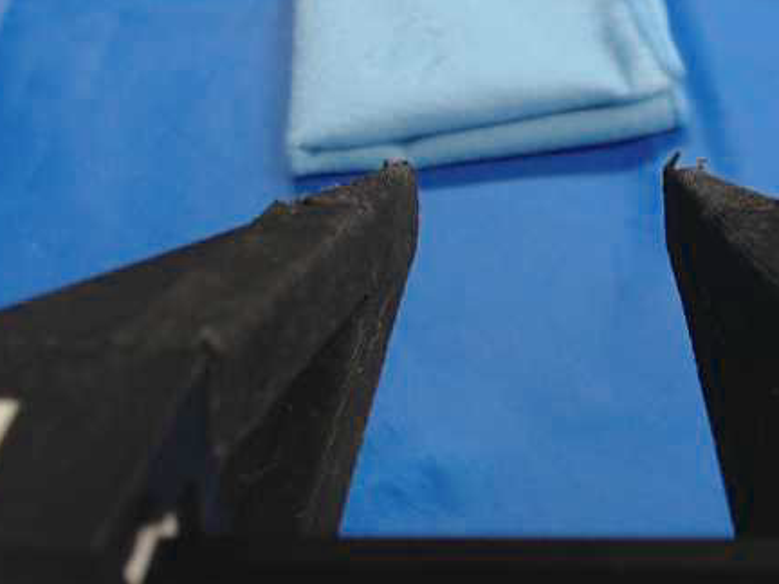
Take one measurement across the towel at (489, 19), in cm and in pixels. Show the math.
Physical size ≈ 14.7 cm
Endpoints: (292, 32), (666, 8)
Apparent size = √((666 - 292)² + (32 - 8)²) = 375 px
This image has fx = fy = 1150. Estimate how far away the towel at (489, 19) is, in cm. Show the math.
Distance from the camera = focal length × physical size / apparent size = 1150 × 14.7 / 375 = 45.1 cm
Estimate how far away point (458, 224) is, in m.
0.398
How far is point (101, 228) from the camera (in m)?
0.402
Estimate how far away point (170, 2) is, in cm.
48.9
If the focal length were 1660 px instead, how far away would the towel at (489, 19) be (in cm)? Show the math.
Distance from the camera = focal length × physical size / apparent size = 1660 × 14.7 / 375 = 65.1 cm
